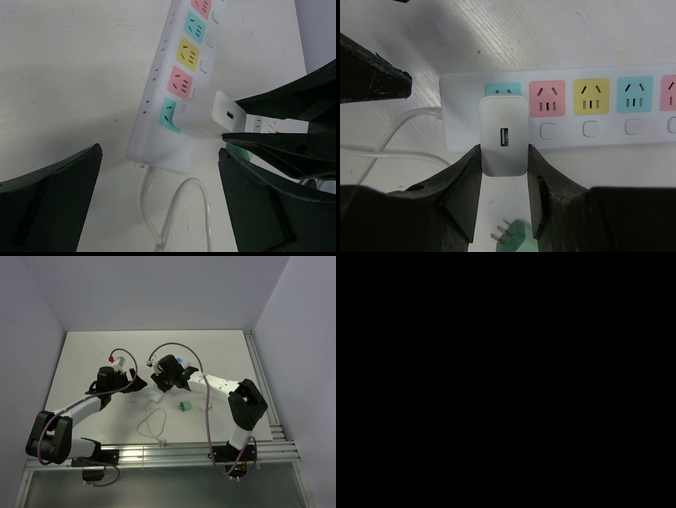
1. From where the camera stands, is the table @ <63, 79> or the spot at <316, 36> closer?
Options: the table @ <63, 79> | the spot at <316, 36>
the table @ <63, 79>
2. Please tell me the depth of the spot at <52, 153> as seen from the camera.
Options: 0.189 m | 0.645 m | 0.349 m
0.189 m
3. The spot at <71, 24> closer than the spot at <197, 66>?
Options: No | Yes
Yes
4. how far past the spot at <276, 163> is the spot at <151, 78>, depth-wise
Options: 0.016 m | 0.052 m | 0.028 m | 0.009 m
0.052 m
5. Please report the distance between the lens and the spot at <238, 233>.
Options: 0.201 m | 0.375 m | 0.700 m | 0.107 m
0.107 m
